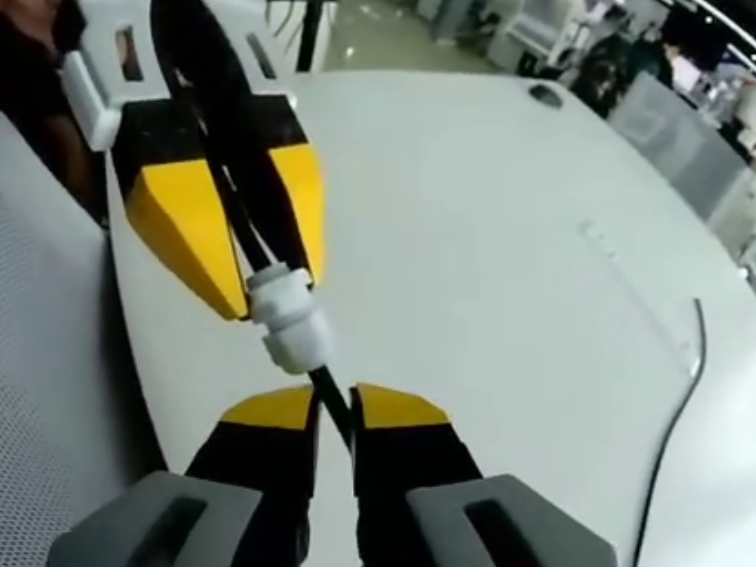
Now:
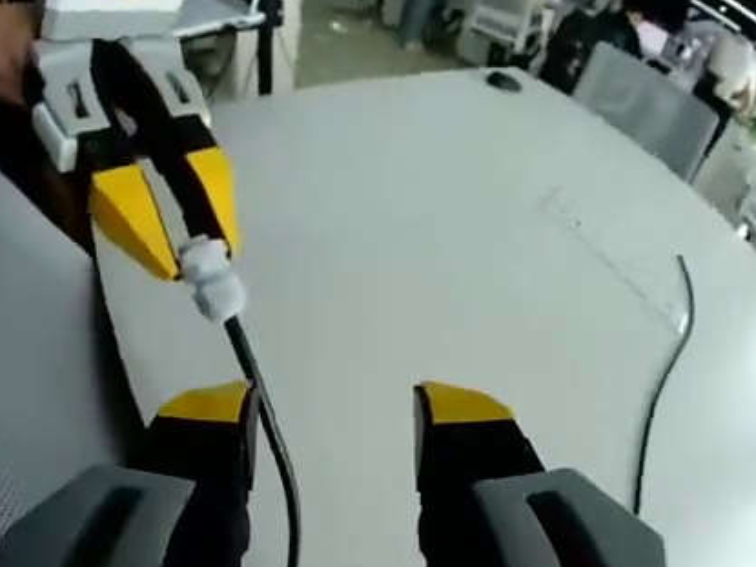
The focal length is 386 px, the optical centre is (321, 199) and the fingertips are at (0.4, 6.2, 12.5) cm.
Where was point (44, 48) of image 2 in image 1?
out of view
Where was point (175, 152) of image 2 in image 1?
[255, 145]
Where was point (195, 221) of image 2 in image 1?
[274, 243]
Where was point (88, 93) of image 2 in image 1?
[143, 48]
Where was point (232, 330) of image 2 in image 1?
[319, 375]
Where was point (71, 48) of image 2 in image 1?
out of view
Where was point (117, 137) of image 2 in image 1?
[179, 116]
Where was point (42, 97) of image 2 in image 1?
[80, 43]
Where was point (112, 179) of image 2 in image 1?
[168, 176]
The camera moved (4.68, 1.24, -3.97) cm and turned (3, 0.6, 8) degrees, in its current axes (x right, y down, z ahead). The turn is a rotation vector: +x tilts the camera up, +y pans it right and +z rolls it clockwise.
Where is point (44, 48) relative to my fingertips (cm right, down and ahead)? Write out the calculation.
Match in image 1: out of view, so can't triangulate
Estimated depth ≈ 14.4 cm
Right of the camera ≈ -13.7 cm
Down from the camera ≈ -7.5 cm
From the fingertips = (right, down, depth) − fingertips = (-13.7, -7.5, 14.4) − (0.4, 6.2, 12.5) = (-14.1, -13.7, 1.9) cm
If I closed now, would that point be between the fingertips? no
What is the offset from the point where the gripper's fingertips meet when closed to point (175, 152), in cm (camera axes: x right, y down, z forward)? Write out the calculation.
Match in image 1: (255, 145)
Lens distortion: too large to triangulate
Estimated depth ≈ 16.5 cm
Right of the camera ≈ -6.6 cm
Down from the camera ≈ -2.2 cm
From the fingertips = (right, down, depth) − fingertips = (-6.6, -2.2, 16.5) − (0.4, 6.2, 12.5) = (-7.0, -8.4, 4.0) cm
If I closed now, would that point be between the fingertips? no
